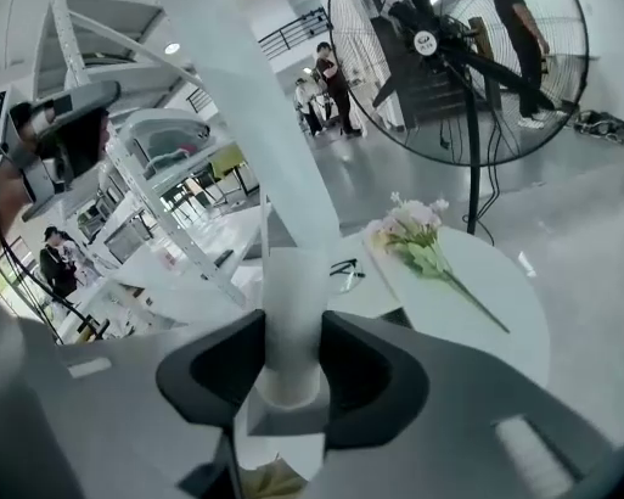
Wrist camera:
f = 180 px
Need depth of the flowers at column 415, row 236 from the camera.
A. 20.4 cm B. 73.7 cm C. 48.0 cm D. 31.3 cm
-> D
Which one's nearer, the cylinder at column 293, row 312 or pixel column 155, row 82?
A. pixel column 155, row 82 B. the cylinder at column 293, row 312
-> B
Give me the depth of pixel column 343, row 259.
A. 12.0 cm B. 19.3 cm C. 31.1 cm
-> C
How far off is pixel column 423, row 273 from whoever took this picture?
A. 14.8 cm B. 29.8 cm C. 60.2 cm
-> B
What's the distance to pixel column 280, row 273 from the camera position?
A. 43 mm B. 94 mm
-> B
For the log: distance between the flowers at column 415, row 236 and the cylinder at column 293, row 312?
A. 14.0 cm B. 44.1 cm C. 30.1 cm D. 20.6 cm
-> C
